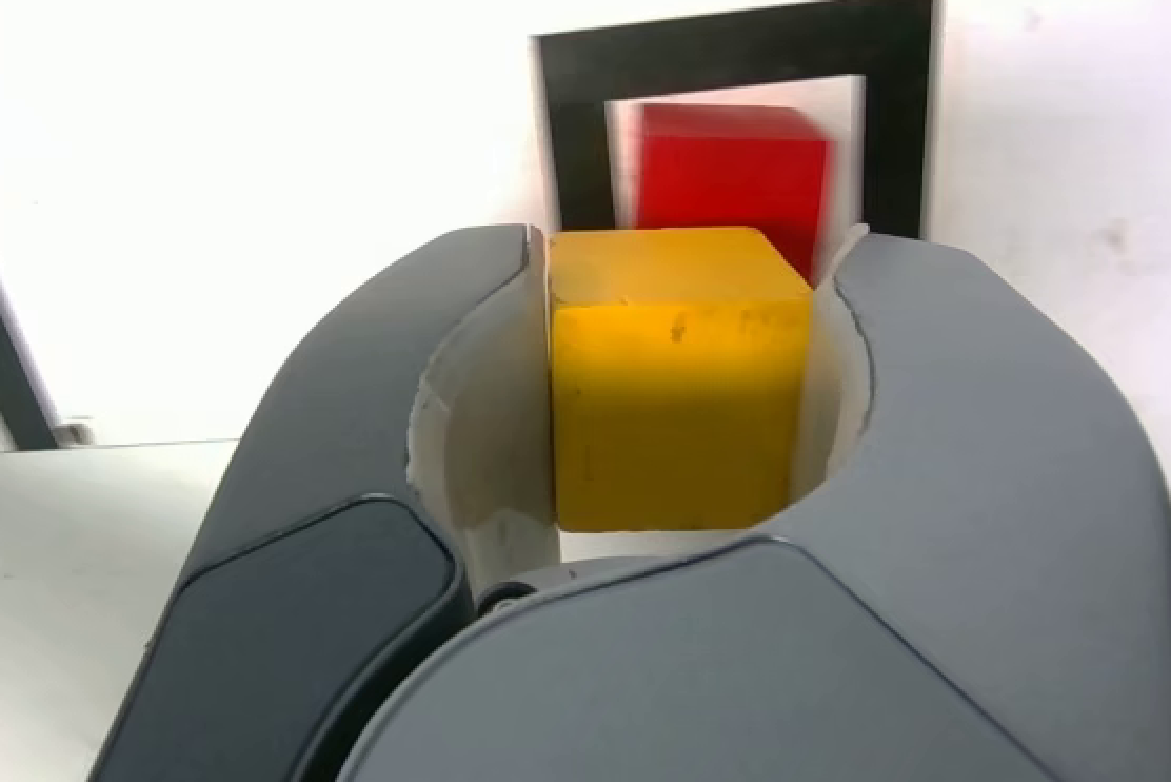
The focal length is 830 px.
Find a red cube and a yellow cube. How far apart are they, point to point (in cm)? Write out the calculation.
Red cube: pixel (719, 163), depth ≈ 16.9 cm
Yellow cube: pixel (681, 325), depth ≈ 11.6 cm
Difference across the image ≈ 3.7 cm
Depth difference = 16.9 − 11.6 = 5.3 cm
Total distance = √(difference across the image² + depth difference²) = √(3.7² + 5.3²) = 6.5 cm
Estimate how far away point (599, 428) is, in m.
0.12
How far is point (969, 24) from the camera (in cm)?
19.5
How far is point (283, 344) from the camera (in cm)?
24.6
